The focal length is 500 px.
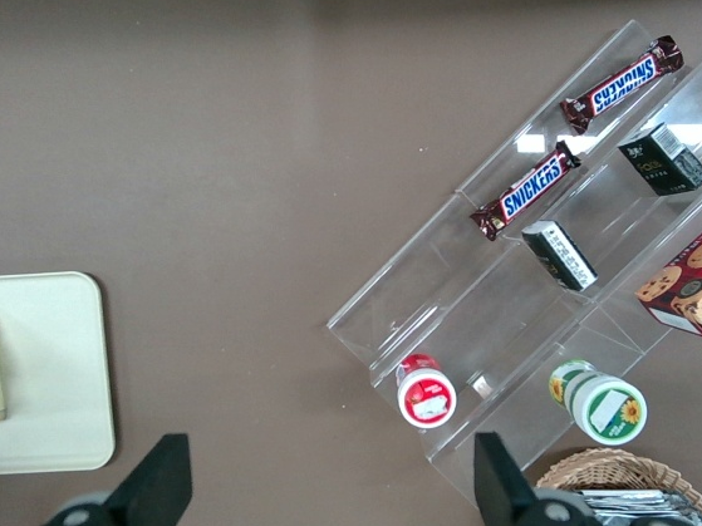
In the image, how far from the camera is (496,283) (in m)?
0.614

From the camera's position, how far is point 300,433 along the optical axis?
0.637 m

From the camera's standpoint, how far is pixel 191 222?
0.624 meters

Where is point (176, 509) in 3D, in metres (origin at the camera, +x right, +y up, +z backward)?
(-0.046, -0.065, -0.133)

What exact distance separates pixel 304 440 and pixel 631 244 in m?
0.470

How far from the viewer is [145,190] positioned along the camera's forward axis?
0.623 m

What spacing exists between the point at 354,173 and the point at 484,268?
0.199m

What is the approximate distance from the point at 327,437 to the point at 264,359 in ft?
0.420

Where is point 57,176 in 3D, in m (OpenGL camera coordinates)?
(-0.357, 0.106, -0.624)

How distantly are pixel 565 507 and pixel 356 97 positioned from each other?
1.871ft

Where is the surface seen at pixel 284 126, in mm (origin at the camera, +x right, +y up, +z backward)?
(-81, 168, -613)

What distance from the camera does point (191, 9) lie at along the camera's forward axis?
23.81 inches

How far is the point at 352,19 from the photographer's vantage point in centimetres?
60.2

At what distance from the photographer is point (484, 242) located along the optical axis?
61.7 cm

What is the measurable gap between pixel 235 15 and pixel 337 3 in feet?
0.401

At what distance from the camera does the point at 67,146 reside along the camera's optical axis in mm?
621

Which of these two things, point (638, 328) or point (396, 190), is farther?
point (396, 190)

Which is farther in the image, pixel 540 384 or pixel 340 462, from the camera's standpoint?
pixel 340 462

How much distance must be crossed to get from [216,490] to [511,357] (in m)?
0.412

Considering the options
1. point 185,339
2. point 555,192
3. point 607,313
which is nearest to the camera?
point 607,313

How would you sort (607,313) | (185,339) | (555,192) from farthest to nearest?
(185,339) → (555,192) → (607,313)

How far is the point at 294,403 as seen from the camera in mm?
635

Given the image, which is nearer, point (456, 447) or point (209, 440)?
point (456, 447)
